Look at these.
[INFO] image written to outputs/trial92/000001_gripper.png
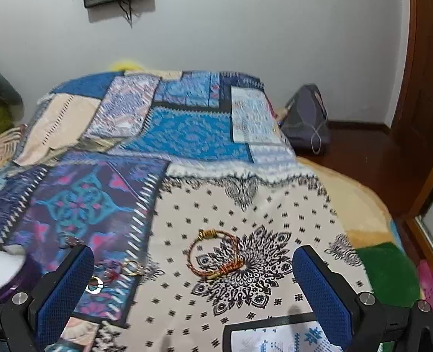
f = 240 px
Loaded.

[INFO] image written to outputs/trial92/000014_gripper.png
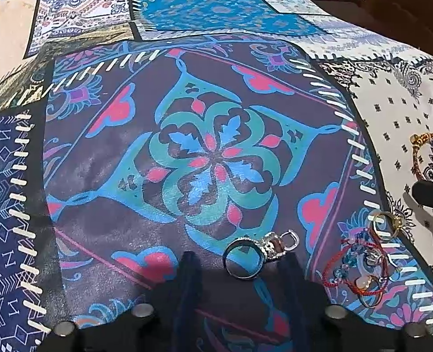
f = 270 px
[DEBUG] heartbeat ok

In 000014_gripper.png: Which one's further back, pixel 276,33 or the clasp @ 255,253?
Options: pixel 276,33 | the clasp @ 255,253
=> pixel 276,33
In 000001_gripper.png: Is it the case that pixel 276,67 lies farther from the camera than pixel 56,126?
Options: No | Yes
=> Yes
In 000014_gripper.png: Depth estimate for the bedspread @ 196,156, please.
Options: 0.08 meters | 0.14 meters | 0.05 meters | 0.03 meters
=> 0.14 meters
